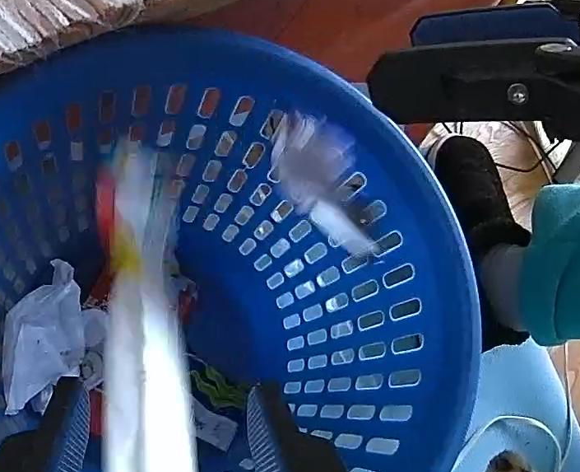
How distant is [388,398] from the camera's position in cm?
25.2

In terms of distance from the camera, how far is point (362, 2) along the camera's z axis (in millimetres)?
262

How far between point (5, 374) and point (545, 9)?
12.71 inches

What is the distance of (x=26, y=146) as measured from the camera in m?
0.207

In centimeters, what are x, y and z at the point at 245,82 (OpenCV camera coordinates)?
(-1.9, -7.5, 24.0)

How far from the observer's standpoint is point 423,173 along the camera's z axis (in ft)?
0.778

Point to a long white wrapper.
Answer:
[151,446]

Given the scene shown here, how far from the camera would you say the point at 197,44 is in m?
0.210

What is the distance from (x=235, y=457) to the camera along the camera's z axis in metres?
0.349

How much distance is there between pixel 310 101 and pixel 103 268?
0.765 ft

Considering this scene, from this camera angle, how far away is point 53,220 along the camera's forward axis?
0.981 ft

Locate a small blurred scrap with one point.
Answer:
[316,180]

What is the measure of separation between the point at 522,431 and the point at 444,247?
1.407 ft

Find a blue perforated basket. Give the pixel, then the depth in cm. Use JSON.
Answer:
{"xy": [463, 272], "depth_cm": 22.7}

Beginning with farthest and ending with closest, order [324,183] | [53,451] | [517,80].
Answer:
[324,183]
[517,80]
[53,451]

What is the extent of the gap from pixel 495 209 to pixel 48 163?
0.417m

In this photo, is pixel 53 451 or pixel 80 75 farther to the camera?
pixel 80 75

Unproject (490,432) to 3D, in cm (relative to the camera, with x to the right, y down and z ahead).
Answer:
(24.0, 21.3, 51.8)

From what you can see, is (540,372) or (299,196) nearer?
(299,196)

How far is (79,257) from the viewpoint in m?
0.364
